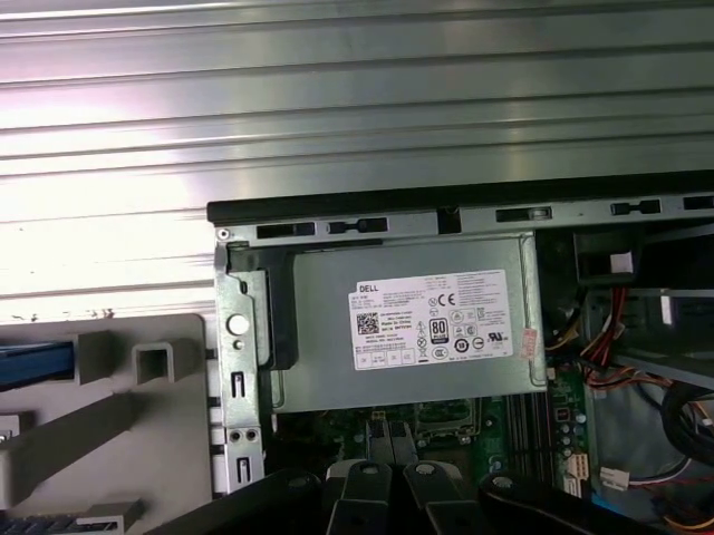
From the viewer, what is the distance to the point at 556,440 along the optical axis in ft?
1.140

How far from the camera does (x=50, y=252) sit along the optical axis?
1.214 ft

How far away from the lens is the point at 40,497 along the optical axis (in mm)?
355

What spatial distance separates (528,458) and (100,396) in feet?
1.148

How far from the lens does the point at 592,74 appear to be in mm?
387

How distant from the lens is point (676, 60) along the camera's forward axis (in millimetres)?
390

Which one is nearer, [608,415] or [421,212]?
[421,212]

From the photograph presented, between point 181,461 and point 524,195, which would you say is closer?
point 524,195

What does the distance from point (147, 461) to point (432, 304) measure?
0.951ft

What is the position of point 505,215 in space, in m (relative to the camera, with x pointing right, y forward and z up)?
(0.070, 0.208, 0.027)

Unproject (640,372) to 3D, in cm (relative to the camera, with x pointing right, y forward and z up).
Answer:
(21.1, 32.4, -7.4)

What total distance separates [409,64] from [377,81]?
33 mm

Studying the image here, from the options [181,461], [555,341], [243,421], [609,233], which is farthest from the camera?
[181,461]

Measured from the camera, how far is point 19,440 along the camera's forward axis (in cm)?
23.7

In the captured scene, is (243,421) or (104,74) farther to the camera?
(104,74)

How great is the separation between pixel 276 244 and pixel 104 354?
0.773 feet

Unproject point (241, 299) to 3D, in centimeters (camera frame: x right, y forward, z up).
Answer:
(-5.2, 19.8, -1.2)

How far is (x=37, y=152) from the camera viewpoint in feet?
1.224

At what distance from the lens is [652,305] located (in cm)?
36.3

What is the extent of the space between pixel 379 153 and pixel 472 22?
144 millimetres

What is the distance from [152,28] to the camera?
0.379m

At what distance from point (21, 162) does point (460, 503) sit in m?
0.441

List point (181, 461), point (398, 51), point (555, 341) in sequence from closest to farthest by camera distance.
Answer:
point (555, 341), point (181, 461), point (398, 51)
